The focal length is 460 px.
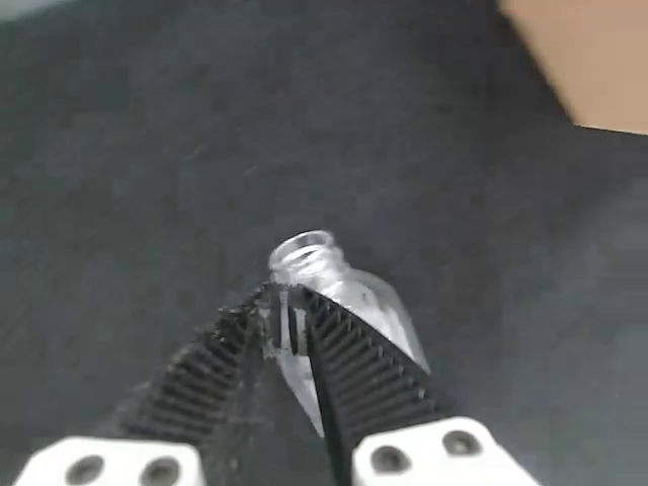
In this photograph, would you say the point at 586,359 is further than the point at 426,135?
Yes

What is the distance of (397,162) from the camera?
156 millimetres

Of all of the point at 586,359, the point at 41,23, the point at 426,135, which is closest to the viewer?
the point at 41,23

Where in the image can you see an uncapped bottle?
(377, 309)

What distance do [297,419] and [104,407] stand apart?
0.066m

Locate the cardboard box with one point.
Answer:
(592, 56)

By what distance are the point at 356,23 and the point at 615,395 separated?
8.61 inches

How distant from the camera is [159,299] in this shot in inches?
5.62

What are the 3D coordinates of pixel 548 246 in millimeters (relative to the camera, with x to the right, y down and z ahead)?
(94, 3, 189)

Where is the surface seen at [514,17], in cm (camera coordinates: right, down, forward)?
(6.4, -7.2, 15.1)

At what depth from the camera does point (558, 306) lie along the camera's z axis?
0.656 ft

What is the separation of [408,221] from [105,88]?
103 mm

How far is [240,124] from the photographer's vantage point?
0.445 ft

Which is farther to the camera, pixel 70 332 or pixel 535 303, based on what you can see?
pixel 535 303

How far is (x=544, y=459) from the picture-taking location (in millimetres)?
226

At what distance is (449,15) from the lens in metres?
0.148

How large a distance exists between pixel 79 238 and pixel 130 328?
1.25 inches

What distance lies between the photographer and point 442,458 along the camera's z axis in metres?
0.075

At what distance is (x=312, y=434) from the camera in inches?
6.90
